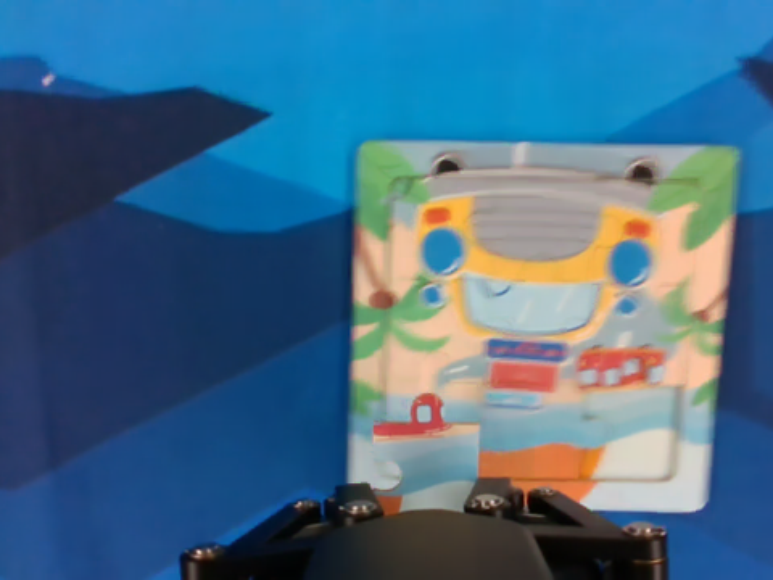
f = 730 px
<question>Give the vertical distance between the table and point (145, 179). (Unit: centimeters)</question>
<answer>~0.0 centimeters</answer>
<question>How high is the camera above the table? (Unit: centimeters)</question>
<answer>~29.1 centimeters</answer>
